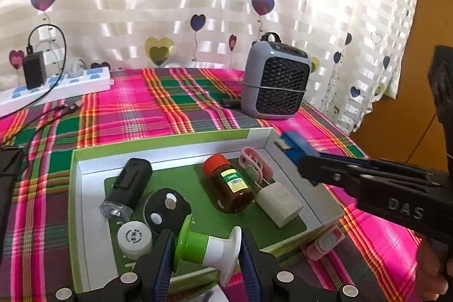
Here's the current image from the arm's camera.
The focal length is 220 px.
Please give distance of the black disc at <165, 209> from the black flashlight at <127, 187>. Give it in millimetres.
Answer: 39
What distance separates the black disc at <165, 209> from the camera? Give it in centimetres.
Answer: 17.9
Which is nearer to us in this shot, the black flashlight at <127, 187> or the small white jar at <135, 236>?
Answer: small white jar
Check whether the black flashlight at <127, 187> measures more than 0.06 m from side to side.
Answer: No.
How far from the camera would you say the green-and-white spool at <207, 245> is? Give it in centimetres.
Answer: 10.8
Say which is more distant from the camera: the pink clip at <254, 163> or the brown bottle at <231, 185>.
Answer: pink clip
